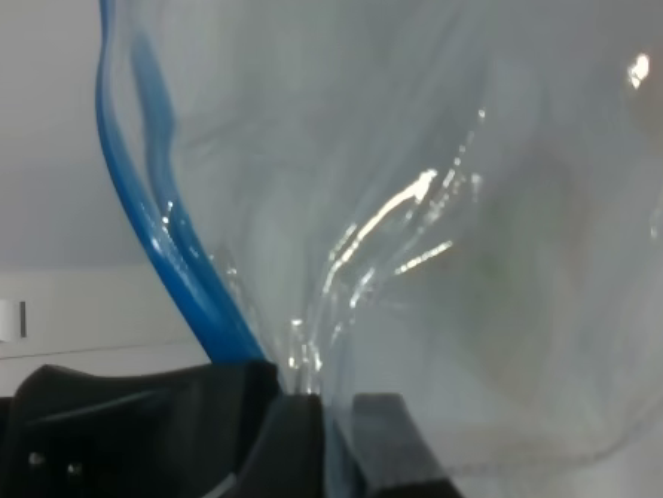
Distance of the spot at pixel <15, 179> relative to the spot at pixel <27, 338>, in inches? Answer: 22.9 inches
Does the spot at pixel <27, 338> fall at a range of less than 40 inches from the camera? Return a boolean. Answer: false
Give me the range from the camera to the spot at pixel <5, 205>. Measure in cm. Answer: 96.8 centimetres
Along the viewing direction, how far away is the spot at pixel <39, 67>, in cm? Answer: 83.7 centimetres
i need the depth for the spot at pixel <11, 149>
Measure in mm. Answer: 905 millimetres
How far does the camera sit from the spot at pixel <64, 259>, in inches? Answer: 41.5 inches
